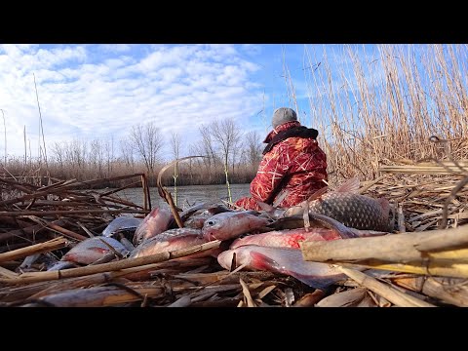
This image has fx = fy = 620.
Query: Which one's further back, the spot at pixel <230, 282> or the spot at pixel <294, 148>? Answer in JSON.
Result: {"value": "spot at pixel <294, 148>"}
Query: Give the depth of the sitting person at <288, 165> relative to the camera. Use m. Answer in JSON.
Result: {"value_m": 4.27}
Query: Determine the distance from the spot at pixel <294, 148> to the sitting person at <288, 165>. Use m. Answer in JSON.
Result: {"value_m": 0.13}
